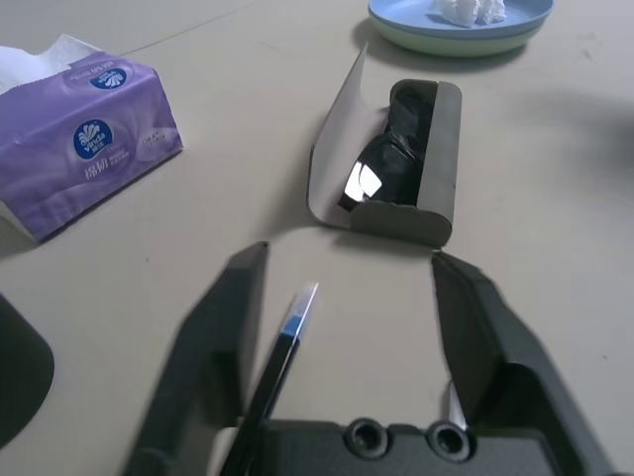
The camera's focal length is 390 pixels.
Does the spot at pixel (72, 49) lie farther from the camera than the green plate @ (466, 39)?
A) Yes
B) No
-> B
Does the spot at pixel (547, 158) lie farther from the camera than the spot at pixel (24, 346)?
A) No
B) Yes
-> B
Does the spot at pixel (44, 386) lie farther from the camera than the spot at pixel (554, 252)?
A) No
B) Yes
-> A
